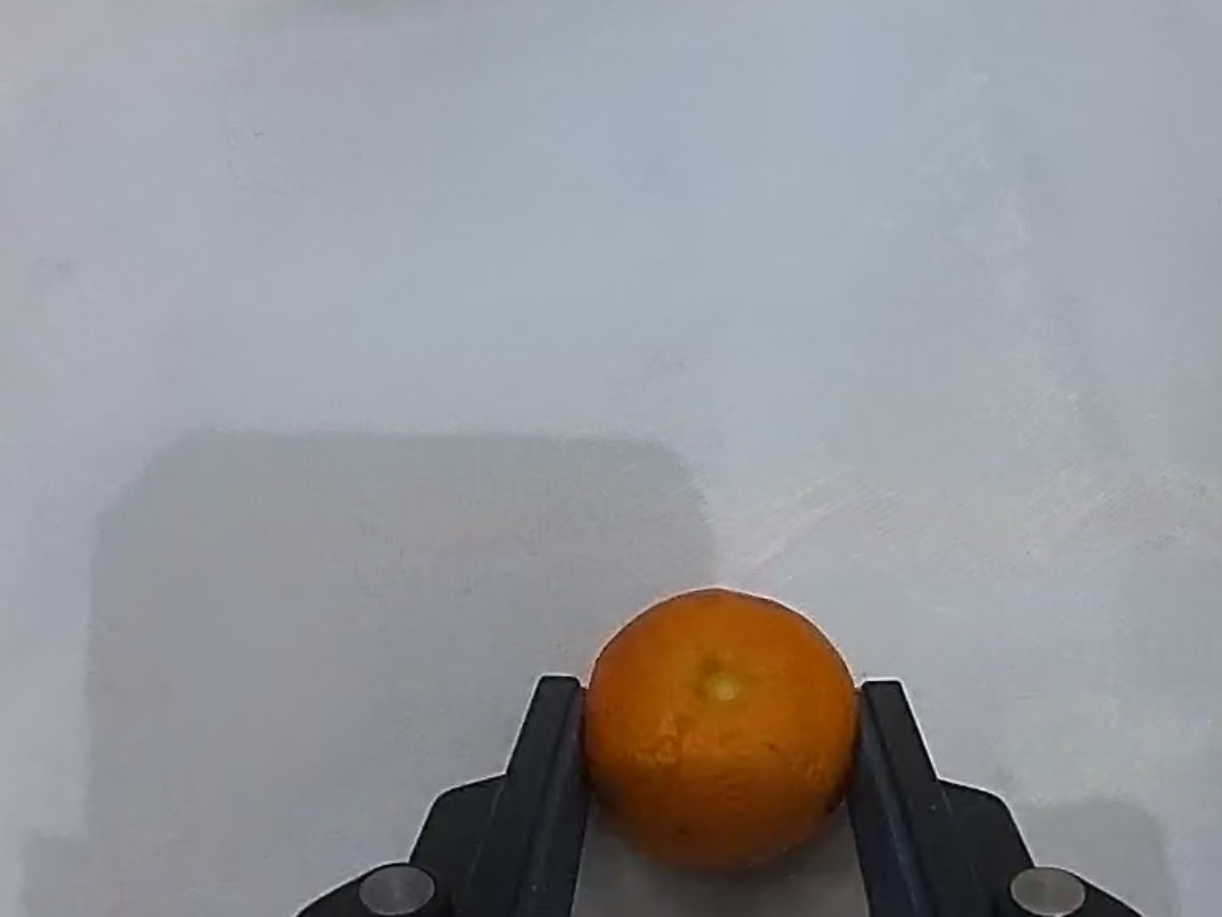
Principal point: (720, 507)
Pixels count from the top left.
Prompt: Provide the 3D position vector of the orange tangerine in the camera's frame, axes x right, y down, z forward, in inches.
Response: (0.0, 1.1, 4.1)

